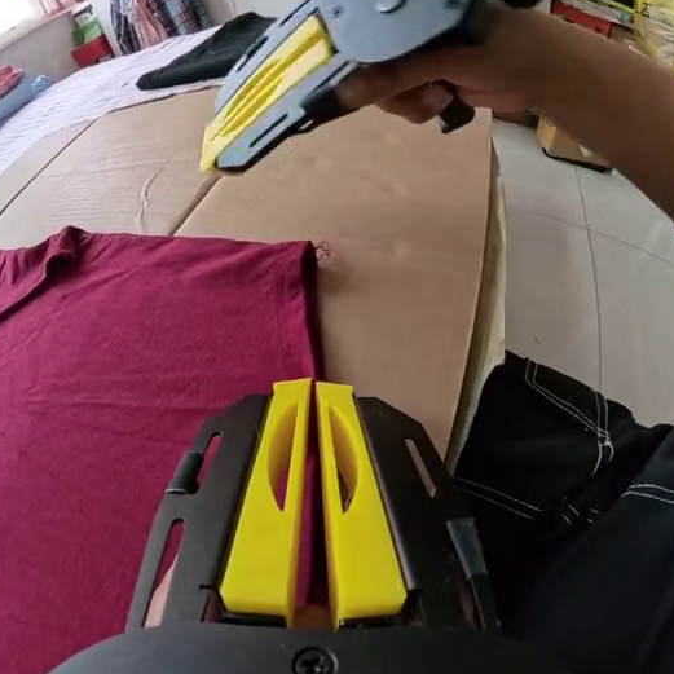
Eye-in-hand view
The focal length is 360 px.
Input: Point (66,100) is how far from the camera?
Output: Approx. 58.0 in.
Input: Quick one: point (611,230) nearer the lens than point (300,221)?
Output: No.
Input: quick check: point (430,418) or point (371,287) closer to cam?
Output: Point (430,418).
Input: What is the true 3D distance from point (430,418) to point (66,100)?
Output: Approx. 96.1 in.
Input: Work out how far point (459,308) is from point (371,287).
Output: Approx. 3.6 in.
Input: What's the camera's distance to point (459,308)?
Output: Approx. 14.0 in.
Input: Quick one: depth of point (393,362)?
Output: Approx. 12.9 in.
